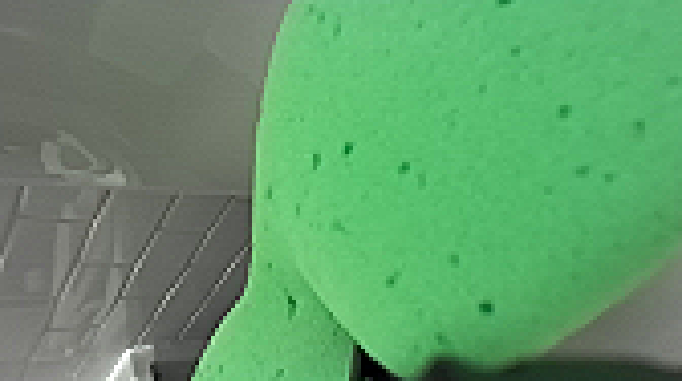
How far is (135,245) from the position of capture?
483mm

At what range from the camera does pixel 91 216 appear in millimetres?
415

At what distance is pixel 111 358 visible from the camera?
0.645 meters

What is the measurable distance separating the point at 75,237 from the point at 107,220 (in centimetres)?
4.3

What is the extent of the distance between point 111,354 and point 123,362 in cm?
3.5

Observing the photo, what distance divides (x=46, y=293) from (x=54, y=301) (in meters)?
0.024

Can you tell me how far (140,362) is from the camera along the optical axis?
2.123 feet

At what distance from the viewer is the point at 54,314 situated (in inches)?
19.80

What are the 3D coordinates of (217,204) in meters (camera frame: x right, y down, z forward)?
(-0.158, 0.015, 0.491)

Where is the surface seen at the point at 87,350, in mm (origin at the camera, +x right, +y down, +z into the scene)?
(-414, 267, 596)

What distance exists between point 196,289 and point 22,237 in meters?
0.274

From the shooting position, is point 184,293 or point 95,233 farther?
point 184,293

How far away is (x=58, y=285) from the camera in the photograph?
0.469m

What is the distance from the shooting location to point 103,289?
1.685 ft

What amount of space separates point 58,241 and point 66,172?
0.268 m

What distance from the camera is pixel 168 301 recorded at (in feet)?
1.980

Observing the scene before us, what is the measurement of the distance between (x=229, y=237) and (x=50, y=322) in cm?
27.8

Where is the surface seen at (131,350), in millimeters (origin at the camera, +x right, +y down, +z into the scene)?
(-369, 291, 652)

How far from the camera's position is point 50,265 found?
0.441 m
